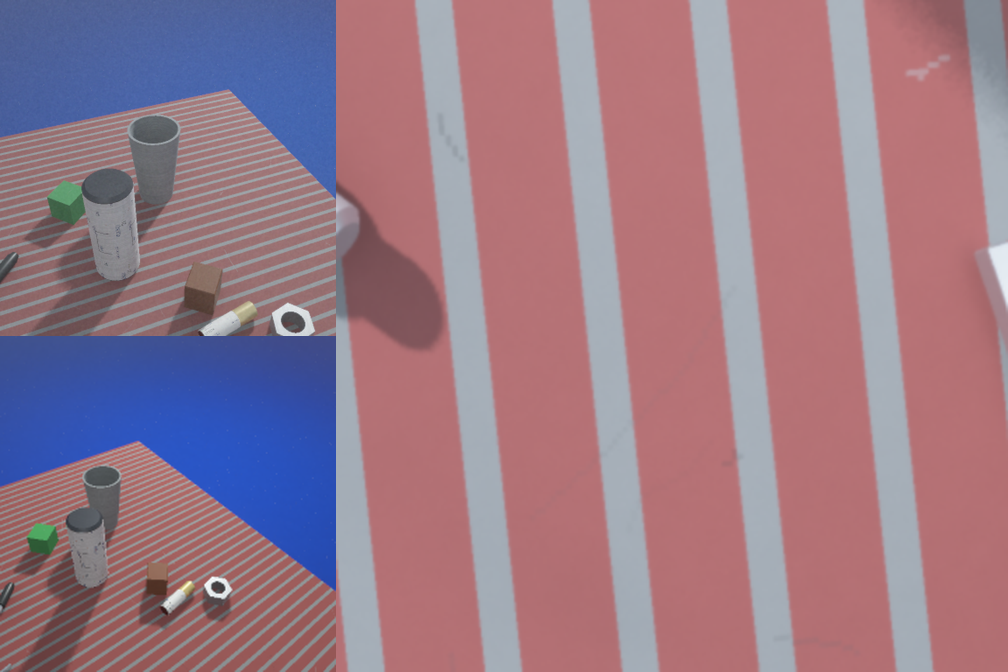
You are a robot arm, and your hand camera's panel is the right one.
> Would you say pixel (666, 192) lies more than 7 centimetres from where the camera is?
Yes
